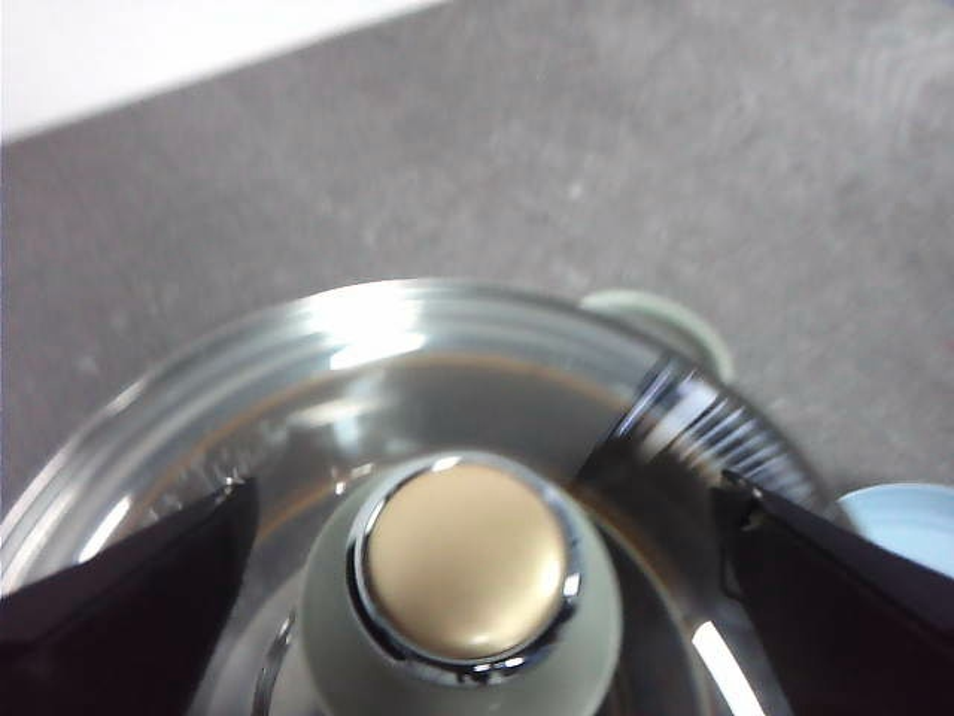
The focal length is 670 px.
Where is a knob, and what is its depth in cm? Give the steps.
Location: (465, 573)
Opposite edges: (401, 485), (532, 638)
Apparent size = √((532 - 401)² + (638 - 485)²) = 201 px
True size ≈ 4.1 cm
Distance from the camera = focal length · true size / apparent size = 670 · 4.1 / 201 = 13.7 cm
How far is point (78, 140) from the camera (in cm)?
50.1
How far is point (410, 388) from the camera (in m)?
0.237
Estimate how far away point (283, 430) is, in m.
0.220
